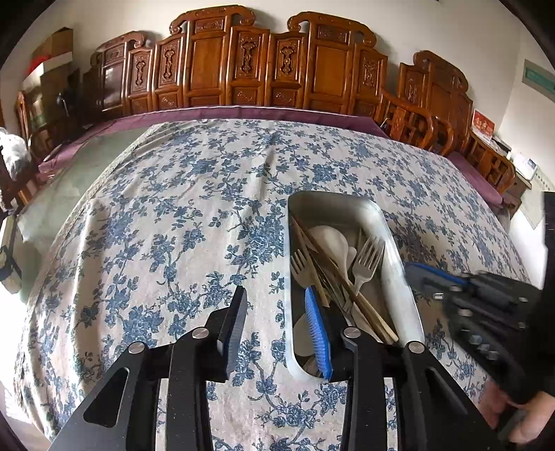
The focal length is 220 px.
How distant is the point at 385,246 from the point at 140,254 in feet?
1.01

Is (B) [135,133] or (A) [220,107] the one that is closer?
(B) [135,133]

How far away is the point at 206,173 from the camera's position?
14.77 inches

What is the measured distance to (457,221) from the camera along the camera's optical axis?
358 millimetres

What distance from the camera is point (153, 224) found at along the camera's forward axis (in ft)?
0.92

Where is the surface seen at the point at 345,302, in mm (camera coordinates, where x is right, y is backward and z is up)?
(71, -209, -79)

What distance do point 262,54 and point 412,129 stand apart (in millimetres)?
881

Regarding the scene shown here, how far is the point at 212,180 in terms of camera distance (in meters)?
0.36

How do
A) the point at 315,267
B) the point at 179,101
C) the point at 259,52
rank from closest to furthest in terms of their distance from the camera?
1. the point at 315,267
2. the point at 259,52
3. the point at 179,101

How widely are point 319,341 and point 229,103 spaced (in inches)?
51.36

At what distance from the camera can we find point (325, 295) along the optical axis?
0.22 meters

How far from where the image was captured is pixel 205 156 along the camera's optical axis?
0.42 m

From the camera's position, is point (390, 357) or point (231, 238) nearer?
point (390, 357)

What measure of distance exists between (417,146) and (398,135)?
177 mm

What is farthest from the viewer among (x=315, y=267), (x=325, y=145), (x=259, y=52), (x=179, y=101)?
(x=179, y=101)

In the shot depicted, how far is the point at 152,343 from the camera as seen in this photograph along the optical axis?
0.17m

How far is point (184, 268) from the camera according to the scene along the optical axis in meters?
0.24

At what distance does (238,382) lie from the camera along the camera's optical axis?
156 mm

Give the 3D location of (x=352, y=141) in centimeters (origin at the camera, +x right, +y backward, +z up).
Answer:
(20.5, -54.4, 23.3)

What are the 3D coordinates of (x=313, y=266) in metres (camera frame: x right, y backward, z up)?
(0.039, -0.231, -0.044)

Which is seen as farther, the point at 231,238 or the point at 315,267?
the point at 231,238

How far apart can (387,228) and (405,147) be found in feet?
1.75

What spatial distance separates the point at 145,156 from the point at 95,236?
0.825 feet
